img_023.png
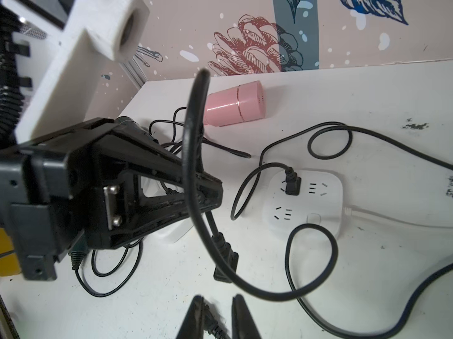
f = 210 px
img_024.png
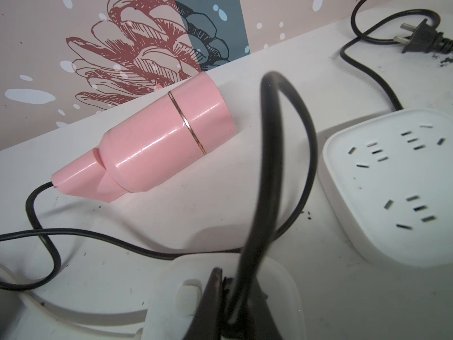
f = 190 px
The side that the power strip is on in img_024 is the right.
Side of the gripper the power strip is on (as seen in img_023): right
